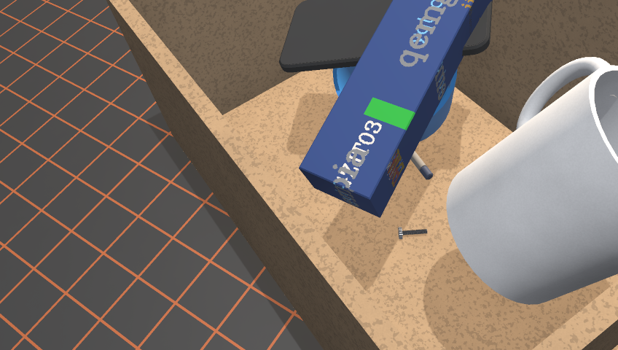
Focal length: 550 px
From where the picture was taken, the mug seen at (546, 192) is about 24.8 centimetres away.
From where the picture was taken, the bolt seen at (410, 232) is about 44.2 centimetres away.
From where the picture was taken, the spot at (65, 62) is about 63.5 centimetres away.
